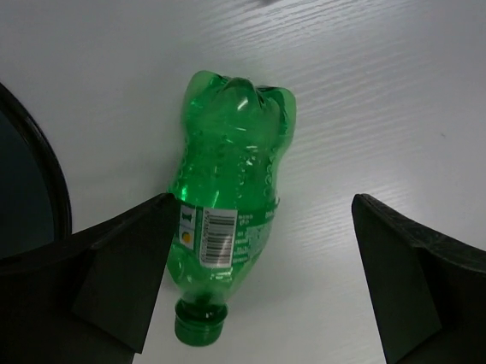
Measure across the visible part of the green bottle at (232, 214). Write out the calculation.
Actual size ≈ 4.8 cm
Edge pixels: (181, 204), (270, 222)
Apparent size = √((270 − 181)² + (222 − 204)²) = 91 px
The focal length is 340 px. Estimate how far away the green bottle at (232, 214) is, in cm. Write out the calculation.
Depth = focal length × actual size ÷ apparent size = 340 × 4.8 ÷ 91 = 17.9 cm
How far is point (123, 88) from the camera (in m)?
0.20
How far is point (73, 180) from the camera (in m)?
0.21
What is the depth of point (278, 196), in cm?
22.9
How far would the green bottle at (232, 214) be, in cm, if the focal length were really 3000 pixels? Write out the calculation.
Depth = focal length × actual size ÷ apparent size = 3000 × 4.8 ÷ 91 = 158.2 cm
